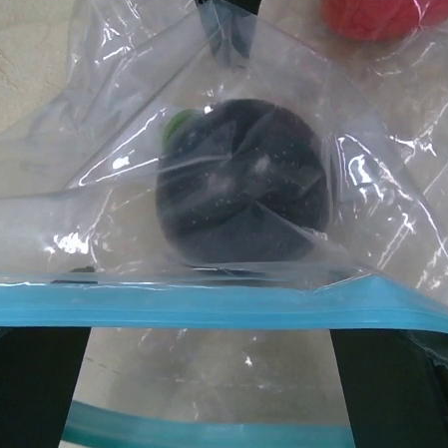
Input: If a tracker's offset is estimated x minus true x (rightward positive), and it put the estimate on the red fruit at 382,3 when the truth was the dark plum at 241,189, is the offset positive or negative?
a: positive b: negative
Output: a
Input: Select false or true: the red fruit at 382,3 is to the left of the dark plum at 241,189.
a: false b: true
Output: a
